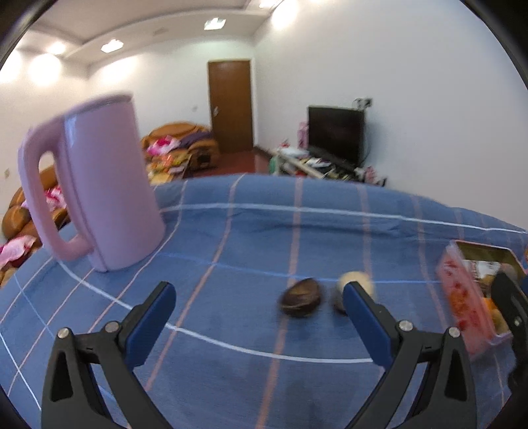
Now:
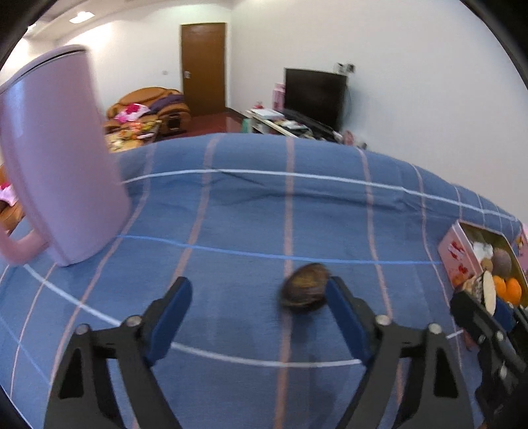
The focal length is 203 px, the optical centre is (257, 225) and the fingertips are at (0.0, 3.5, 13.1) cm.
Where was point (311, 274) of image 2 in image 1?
[304, 285]
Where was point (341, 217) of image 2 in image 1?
[340, 243]
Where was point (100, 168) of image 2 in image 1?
[142, 195]
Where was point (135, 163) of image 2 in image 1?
[169, 196]
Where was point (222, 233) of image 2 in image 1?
[239, 255]
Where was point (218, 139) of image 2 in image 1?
[240, 179]
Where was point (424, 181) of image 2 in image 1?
[423, 209]
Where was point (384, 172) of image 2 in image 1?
[382, 203]
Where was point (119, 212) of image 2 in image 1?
[155, 233]
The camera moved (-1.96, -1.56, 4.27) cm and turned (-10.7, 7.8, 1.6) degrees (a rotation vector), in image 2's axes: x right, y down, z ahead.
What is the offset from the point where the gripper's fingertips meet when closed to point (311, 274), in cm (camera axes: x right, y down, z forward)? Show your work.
In image 1: (304, 285)
Lens distortion: small
Without the rotation = (304, 285) rotated by (10.7, -7.8, -1.6) degrees = (275, 244)
Shift in x = 275 − 311 = -36 px
Pixels from centre = 275 − 257 = 18 px
Depth = (focal length × move right − pixels from centre × move ahead) / shift = (203 × (-1.96) − 18 × 4.27) / (-36) = (-397.88 − 76.86) / (-36) = -474.74 / (-36) = 13.2 cm
Right of the camera = (x − centre x) × depth / focal length = (311 − 257) × 13.2 / 203 = 3.5 cm
Down from the camera = (y − centre y) × depth / focal length = (274 − 225) × 13.2 / 203 = 3.2 cm
From the fingertips = (right, down, depth) − fingertips = (3.5, 3.2, 13.2) − (0.0, 3.5, 13.1) = (3.5, -0.3, 0.1) cm
Between the fingers? maybe
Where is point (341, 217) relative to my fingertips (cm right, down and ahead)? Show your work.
In image 1: (340, 243)
Lens distortion: small
Without the rotation = (340, 243) rotated by (10.7, -7.8, -1.6) degrees = (309, 203)
Shift in x = 309 − 341 = -32 px
Pixels from centre = 309 − 257 = 52 px
Depth = (focal length × move right − pixels from centre × move ahead) / shift = (203 × (-1.96) − 52 × 4.27) / (-32) = (-397.88 − 222.04) / (-32) = -619.92 / (-32) = 19.4 cm
Right of the camera ≈ 8.5 cm
Down from the camera ≈ -0.9 cm
From the fingertips = (right, down, depth) − fingertips = (8.5, -0.9, 19.4) − (0.0, 3.5, 13.1) = (8.5, -4.4, 6.3) cm
Between the fingers? no
